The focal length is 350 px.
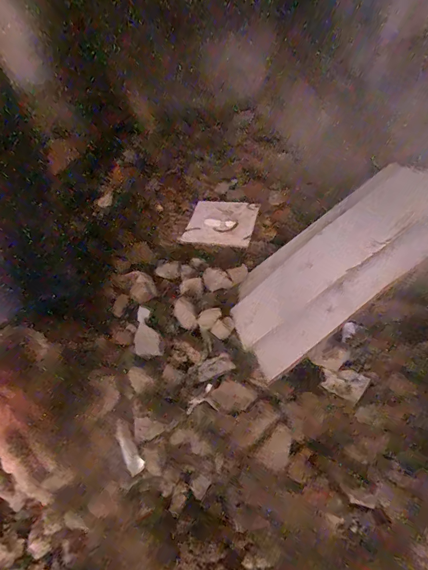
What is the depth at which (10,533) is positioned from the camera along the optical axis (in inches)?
15.81

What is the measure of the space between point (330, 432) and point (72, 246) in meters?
0.611

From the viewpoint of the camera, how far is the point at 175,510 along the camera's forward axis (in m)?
0.425

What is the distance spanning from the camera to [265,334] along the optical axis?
56.9 cm

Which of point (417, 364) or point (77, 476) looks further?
point (417, 364)

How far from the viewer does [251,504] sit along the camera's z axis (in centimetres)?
42.4

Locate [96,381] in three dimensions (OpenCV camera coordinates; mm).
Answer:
(-178, 147, 528)

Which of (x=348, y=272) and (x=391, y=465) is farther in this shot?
(x=348, y=272)

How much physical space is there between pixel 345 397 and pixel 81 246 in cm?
60.4

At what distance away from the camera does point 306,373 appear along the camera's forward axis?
547mm

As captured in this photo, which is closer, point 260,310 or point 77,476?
point 77,476

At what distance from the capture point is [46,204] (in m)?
0.756

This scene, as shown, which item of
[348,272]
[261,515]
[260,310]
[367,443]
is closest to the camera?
[261,515]

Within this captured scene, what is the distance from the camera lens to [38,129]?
2.480 feet

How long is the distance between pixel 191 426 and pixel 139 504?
11.2cm

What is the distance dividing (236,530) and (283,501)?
0.214 ft

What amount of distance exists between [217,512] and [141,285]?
1.434 ft

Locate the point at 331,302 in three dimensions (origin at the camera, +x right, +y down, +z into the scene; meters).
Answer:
(0.177, 0.026, 0.524)

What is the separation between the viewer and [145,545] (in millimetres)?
398

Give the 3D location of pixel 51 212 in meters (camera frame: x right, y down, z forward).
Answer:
(-0.351, -0.157, 0.753)

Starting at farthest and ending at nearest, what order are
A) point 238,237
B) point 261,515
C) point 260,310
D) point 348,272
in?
1. point 238,237
2. point 260,310
3. point 348,272
4. point 261,515

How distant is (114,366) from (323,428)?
1.075 ft

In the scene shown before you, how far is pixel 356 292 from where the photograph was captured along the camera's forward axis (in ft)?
1.629
